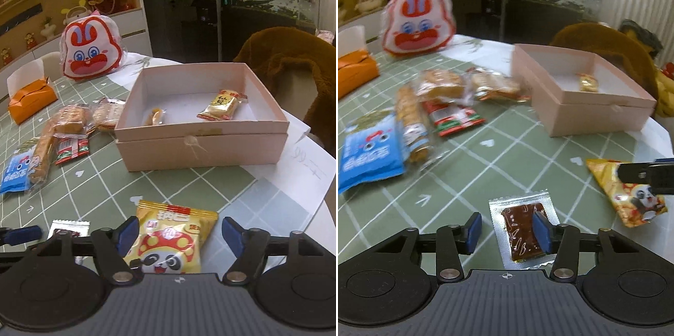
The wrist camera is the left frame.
How much distance lies between the blue packet at (16, 173) and the red packet at (71, 150), point to point, in cm? Just the number.
=> 12.7
From this vantage point, how far off is the small wrapped snack at (155, 116), in cm? Just the number.
=> 29.6
Say the depth of the orange tissue box at (32, 99). (Unit: cm) Just the number.
=> 43.5
Which of these two is further from the camera: the point at (107, 170), the point at (126, 232)?
=> point at (107, 170)
How much distance separates the camera from the red packet at (71, 150), in cm? Just the number.
=> 29.6
Where along the depth axis is the rabbit bag at (90, 56), counting from the camera, in cm? Just the number.
=> 48.0
Tell me the distance from the viewpoint to the point at (176, 294). (Unit: cm) Just the number.
=> 4.7
